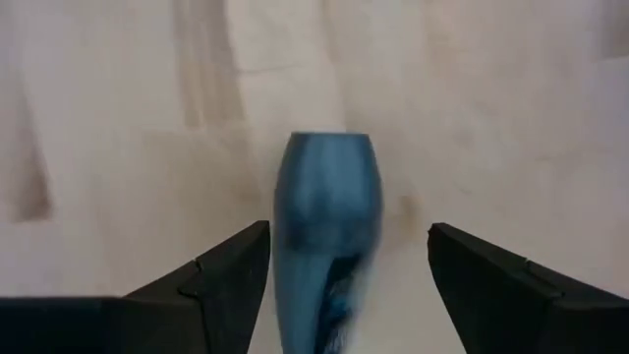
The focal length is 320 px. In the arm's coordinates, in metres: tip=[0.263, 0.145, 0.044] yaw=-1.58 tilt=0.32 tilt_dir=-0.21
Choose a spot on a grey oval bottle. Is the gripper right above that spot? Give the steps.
Grey oval bottle: pixel (327, 221)
Spot straight below the gripper: (346, 232)
Offset right in the picture ≈ -0.006 m
Offset up in the picture ≈ 0.004 m
Picture right, in the arm's axes = (cos(yaw), sin(yaw)) = (cos(-1.58), sin(-1.58)) = (-0.009, -1.000)
Picture up, in the arm's axes = (-sin(yaw), cos(yaw)) = (1.000, -0.009)
Move = offset right * picture right + offset up * picture up = -0.006 * (-0.009, -1.000) + 0.004 * (1.000, -0.009) = (0.004, 0.006) m
Goal = tip + move = (0.263, 0.145) + (0.004, 0.006) = (0.267, 0.151) m
Length of the move = sqrt(0.004^2 + 0.006^2) = 0.007 m
Lined up (within 0.02 m)? 0.007 < 0.02, so yes
